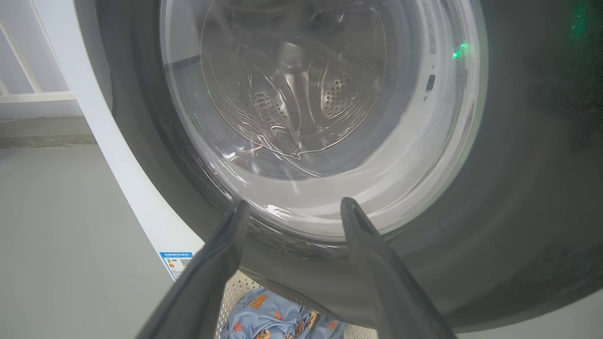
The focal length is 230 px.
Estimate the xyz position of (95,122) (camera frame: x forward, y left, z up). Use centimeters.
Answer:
(31.4, 28.4, 5.8)

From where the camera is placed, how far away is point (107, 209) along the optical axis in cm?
73.2

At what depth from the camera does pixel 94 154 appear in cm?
97.2

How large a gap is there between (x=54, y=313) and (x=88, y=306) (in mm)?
70

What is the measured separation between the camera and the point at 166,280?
1.781 feet

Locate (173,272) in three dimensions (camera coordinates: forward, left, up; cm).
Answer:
(50.3, 27.8, -23.9)

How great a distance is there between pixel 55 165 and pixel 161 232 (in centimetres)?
88.0

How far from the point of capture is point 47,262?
0.566 m

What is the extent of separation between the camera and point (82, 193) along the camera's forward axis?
77.7 cm

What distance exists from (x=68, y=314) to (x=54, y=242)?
25.9 centimetres

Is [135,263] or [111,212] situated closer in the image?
[135,263]

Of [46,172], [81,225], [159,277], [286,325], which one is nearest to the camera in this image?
[286,325]

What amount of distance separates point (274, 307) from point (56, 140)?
1.151m

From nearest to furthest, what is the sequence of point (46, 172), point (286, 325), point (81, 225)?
1. point (286, 325)
2. point (81, 225)
3. point (46, 172)

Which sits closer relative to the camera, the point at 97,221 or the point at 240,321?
the point at 240,321

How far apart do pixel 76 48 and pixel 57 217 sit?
0.707 metres

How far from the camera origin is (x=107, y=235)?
0.650m

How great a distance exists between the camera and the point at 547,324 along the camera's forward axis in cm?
45.3

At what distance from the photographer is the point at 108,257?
58.9 cm

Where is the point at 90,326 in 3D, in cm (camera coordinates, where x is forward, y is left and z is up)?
(45.2, 43.3, -33.5)

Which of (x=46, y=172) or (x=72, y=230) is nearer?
(x=72, y=230)

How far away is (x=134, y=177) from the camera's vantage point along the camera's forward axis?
1.211ft

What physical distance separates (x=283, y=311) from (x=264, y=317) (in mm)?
36
